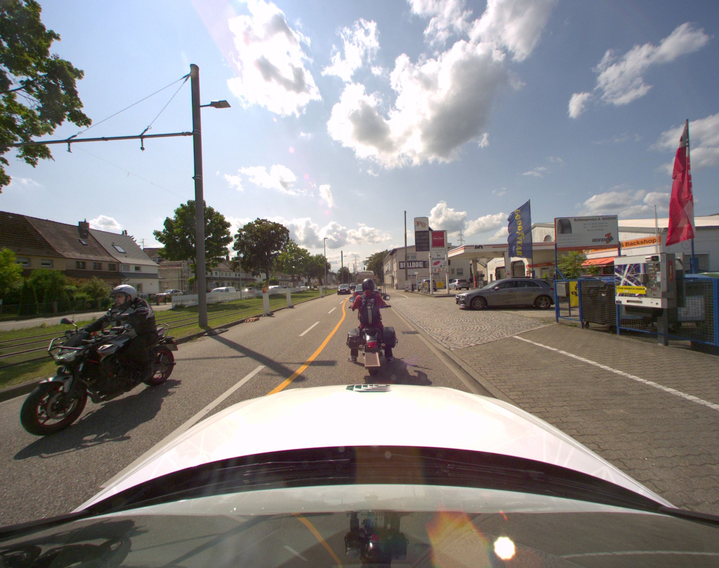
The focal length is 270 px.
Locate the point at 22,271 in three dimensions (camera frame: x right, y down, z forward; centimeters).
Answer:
(-2814, -86, 2212)

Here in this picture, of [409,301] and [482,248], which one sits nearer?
[409,301]

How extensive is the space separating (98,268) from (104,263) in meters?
0.84

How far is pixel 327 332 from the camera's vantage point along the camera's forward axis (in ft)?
27.9

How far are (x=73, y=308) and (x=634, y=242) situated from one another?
48.0 meters

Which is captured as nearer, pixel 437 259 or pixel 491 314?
pixel 491 314

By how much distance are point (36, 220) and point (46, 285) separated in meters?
17.0

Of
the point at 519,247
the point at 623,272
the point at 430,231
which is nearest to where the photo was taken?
the point at 623,272

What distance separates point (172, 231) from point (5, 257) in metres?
12.4

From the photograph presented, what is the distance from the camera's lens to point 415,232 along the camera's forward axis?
2562 cm

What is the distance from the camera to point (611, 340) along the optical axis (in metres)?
5.64

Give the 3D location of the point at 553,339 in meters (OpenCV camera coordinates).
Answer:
(4.32, 1.29, 6.14)

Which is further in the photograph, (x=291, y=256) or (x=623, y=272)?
(x=291, y=256)

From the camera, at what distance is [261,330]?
31.4 feet

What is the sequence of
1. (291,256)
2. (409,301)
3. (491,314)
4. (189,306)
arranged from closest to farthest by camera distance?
(491,314), (409,301), (189,306), (291,256)

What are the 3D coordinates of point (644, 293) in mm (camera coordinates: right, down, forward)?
(5524, 207, 5313)

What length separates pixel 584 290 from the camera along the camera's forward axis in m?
7.17

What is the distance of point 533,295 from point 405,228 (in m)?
26.0

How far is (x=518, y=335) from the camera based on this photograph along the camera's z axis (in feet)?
22.3

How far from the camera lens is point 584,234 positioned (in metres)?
8.24

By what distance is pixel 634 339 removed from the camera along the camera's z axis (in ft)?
18.8

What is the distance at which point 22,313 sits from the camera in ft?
61.1

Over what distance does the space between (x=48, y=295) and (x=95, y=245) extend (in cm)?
2017
